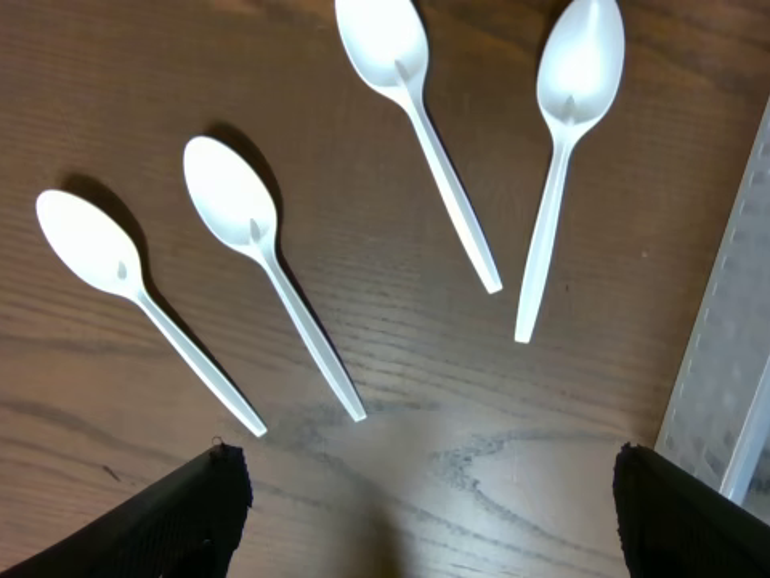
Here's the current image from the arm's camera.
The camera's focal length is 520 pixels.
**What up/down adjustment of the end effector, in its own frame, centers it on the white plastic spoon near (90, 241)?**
Down by 2.4 centimetres

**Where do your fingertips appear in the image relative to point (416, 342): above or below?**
Below

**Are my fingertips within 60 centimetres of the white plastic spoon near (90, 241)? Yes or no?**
Yes

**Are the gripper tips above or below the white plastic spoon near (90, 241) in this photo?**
Below

